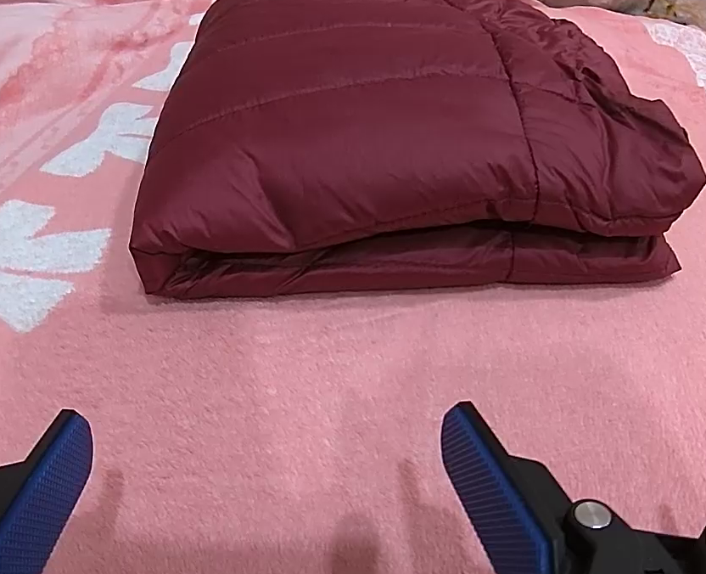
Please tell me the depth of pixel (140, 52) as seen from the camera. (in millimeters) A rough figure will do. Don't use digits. four hundred fifty-four millimetres
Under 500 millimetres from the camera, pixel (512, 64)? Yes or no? yes
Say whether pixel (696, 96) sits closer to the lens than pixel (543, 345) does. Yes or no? no
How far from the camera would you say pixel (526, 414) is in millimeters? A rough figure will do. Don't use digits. one hundred sixty-eight millimetres
